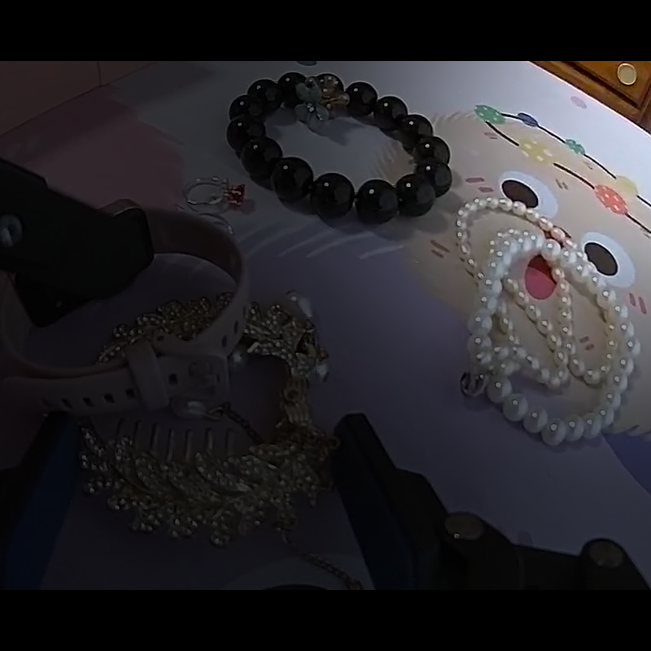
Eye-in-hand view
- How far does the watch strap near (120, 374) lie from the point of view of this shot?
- The distance from the camera to the watch strap near (120, 374) is 0.108 metres.
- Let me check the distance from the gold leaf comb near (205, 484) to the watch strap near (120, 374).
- The real-world distance between the gold leaf comb near (205, 484) and the watch strap near (120, 374) is approximately 0.031 metres.
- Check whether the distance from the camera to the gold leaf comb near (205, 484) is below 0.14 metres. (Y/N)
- Y
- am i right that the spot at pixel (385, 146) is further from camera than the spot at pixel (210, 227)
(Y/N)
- Y
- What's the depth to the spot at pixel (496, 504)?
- From the viewpoint of this photo, the spot at pixel (496, 504) is 0.132 metres away.
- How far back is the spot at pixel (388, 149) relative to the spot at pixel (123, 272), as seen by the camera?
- The distance from the camera to the spot at pixel (388, 149) exceeds that to the spot at pixel (123, 272) by 0.101 metres.
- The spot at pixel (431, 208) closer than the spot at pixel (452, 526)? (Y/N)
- N
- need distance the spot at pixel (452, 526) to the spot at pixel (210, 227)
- The spot at pixel (452, 526) and the spot at pixel (210, 227) are 0.102 metres apart.
